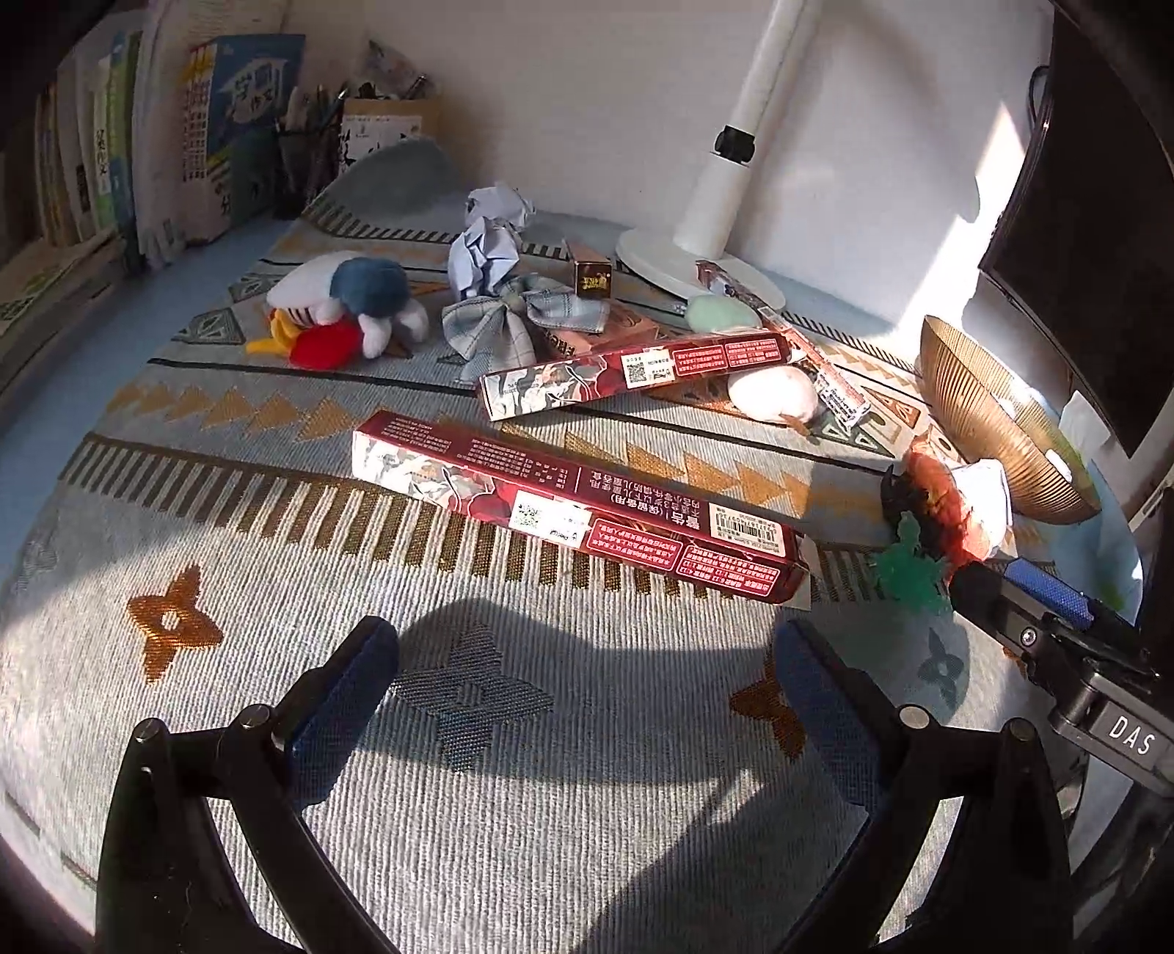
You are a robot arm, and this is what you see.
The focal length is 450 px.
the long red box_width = 1 inch.
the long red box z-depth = 6 inches.
